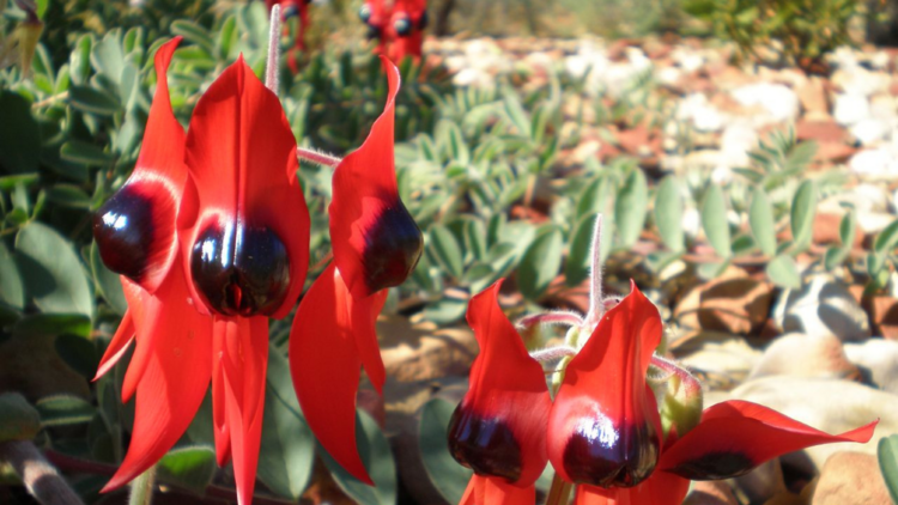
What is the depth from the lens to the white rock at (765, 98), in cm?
132.1
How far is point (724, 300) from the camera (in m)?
0.646
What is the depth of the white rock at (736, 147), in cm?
110.2
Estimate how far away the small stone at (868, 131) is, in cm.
114.4
